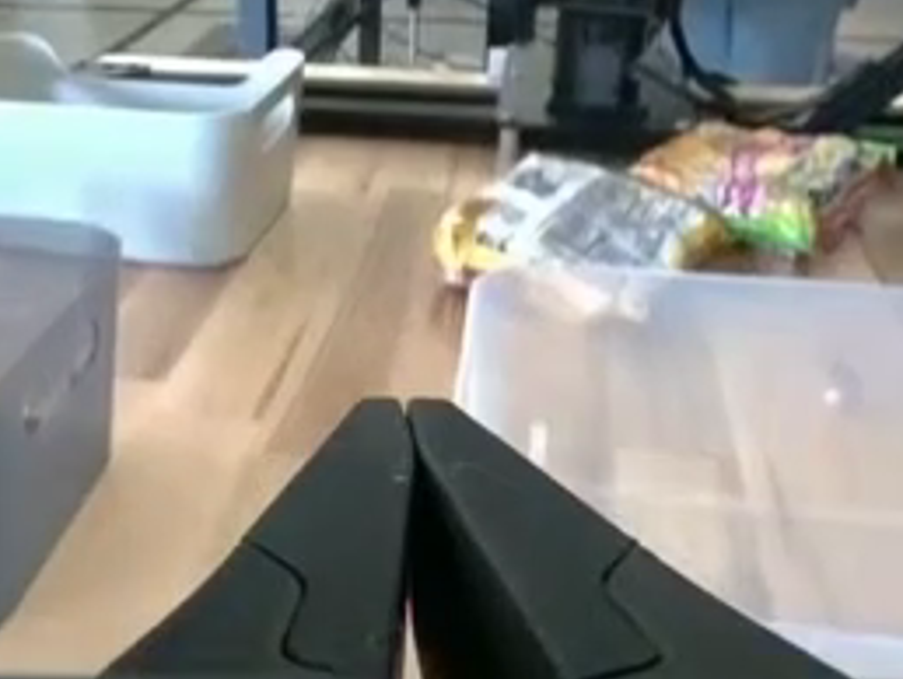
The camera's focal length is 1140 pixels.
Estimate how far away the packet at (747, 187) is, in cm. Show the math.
Actual size ≈ 11.8 cm
Endpoints: (637, 175), (860, 201)
Size in the image = sqrt((860 - 637)^2 + (201 - 175)^2) = 225 px
Distance from the camera = focal length * actual size / size in the image = 1140 * 11.8 / 225 = 59.8 cm
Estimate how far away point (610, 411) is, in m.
0.41
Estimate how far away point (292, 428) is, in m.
0.44
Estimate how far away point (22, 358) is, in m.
0.33
